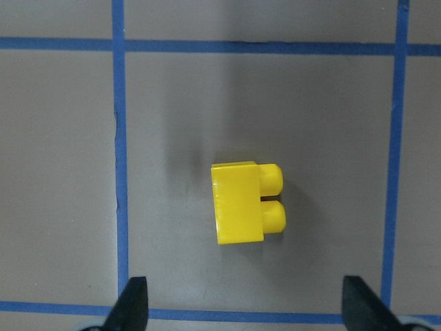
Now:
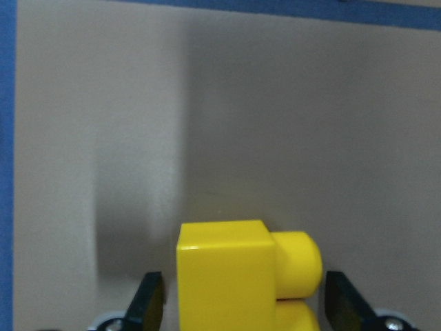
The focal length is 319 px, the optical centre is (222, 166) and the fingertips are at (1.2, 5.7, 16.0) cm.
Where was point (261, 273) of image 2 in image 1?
[251, 180]
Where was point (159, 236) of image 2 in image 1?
[201, 171]
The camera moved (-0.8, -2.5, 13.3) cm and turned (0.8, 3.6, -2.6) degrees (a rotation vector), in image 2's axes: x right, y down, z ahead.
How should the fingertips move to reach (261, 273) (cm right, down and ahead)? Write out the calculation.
Match in image 1: (251, 180)
Lens distortion: small
With the camera's turn undone = (251, 180) rotated by (-0.8, -3.6, 2.6) degrees = (230, 185)
Disparity in y = 185 - 273 = -88 px
Pixels from centre = 185 - 166 = 19 px
Depth = (focal length · move down - pixels from centre · move ahead) / disparity = (319 · (-2.5) - 19 · 13.3) / (-88) = (-797.5 - 252.7) / (-88) = -1050.2 / (-88) = 11.9 cm
Right of the camera = (x - centre x) · depth / focal length = (261 - 222) · 11.9 / 319 = 1.5 cm
Down from the camera = (y - centre y) · depth / focal length = (273 - 166) · 11.9 / 319 = 4.0 cm
Offset = (right, down, depth) - fingertips = (1.5, 4.0, 11.9) - (1.2, 5.7, 16.0) = (0.3, -1.7, -4.1) cm
Between the fingers? no
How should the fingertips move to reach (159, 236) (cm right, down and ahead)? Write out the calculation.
Match in image 1: (201, 171)
Lens distortion: small
With the camera's turn undone = (201, 171) rotated by (-0.8, -3.6, 2.6) degrees = (180, 174)
Disparity in y = 174 - 236 = -62 px
Pixels from centre = 174 - 166 = 8 px
Depth = (focal length · move down - pixels from centre · move ahead) / disparity = (319 · (-2.5) - 8 · 13.3) / (-62) = (-797.5 - 106.4) / (-62) = -903.9 / (-62) = 14.6 cm
Right of the camera = (x - centre x) · depth / focal length = (159 - 222) · 14.6 / 319 = -2.9 cm
Down from the camera = (y - centre y) · depth / focal length = (236 - 166) · 14.6 / 319 = 3.2 cm
Offset = (right, down, depth) - fingertips = (-2.9, 3.2, 14.6) - (1.2, 5.7, 16.0) = (-4.1, -2.5, -1.4) cm
Between the fingers? no
